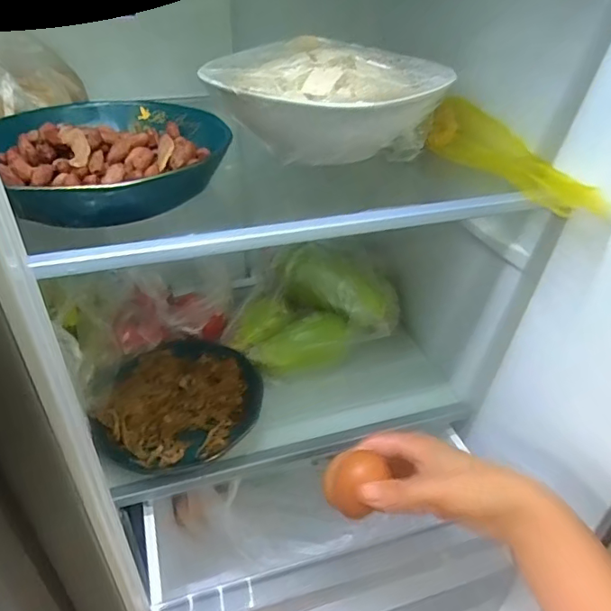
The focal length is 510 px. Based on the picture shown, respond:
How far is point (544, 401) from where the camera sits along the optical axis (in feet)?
1.423

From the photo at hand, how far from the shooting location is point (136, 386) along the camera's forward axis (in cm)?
50.6

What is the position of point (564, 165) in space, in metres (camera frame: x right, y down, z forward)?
(0.189, -0.102, 0.368)

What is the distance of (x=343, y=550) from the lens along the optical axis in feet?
1.715

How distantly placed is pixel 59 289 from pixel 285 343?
0.238 metres

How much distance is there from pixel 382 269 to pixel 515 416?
0.258m

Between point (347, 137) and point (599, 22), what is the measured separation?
0.575 feet

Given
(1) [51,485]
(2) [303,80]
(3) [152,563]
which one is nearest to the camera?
(1) [51,485]

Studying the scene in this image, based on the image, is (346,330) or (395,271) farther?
(395,271)

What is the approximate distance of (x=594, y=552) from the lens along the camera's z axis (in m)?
0.325

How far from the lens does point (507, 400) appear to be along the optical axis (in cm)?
47.7

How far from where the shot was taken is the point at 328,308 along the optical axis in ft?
1.796

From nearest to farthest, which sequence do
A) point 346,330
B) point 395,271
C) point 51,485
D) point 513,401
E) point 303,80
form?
point 51,485, point 303,80, point 513,401, point 346,330, point 395,271

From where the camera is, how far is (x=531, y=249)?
0.416 meters

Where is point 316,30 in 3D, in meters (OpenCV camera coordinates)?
(0.013, -0.320, 0.587)

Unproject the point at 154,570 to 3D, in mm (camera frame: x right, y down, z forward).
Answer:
(-126, 221, 421)

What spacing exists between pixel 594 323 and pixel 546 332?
0.143 feet

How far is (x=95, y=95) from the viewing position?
0.550 metres

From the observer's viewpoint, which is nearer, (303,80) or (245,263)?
(303,80)

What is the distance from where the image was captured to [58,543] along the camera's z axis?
21.8cm

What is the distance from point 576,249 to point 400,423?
0.876 ft

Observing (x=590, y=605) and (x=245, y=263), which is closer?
(x=590, y=605)

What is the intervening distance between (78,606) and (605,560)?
31.2cm
